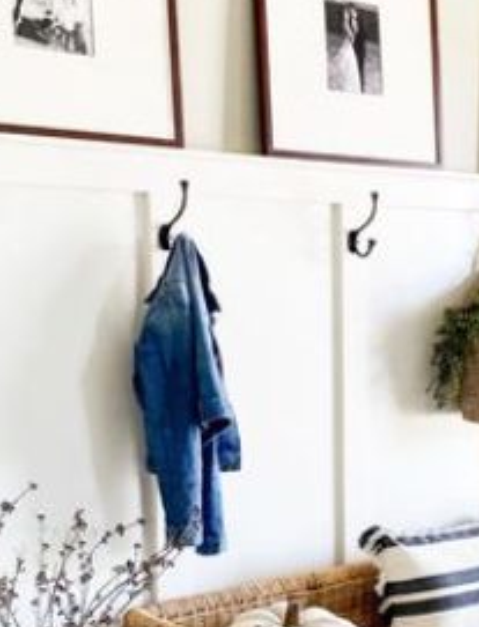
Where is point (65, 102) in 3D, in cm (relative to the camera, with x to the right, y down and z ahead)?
(-35, -42, 239)

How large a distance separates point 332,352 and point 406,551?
20.2 inches

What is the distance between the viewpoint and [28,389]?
2330 mm

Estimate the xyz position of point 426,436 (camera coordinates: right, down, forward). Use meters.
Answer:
(0.49, 0.32, 2.94)

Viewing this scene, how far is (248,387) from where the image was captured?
2.63 metres

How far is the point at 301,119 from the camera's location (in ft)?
8.92

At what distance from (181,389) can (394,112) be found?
991mm

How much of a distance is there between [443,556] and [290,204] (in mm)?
889

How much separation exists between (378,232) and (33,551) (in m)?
1.13

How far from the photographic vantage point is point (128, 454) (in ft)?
8.06

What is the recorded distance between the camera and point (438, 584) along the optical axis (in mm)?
2547

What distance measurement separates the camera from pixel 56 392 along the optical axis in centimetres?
236

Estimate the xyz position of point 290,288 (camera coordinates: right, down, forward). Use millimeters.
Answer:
(121, -59, 2698)

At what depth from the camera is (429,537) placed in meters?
2.62

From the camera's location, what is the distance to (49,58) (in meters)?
2.38

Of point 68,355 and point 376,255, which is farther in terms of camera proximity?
point 376,255

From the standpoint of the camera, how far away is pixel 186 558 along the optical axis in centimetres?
251

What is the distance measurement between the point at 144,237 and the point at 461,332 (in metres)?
0.89

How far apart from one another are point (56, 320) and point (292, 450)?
26.4 inches
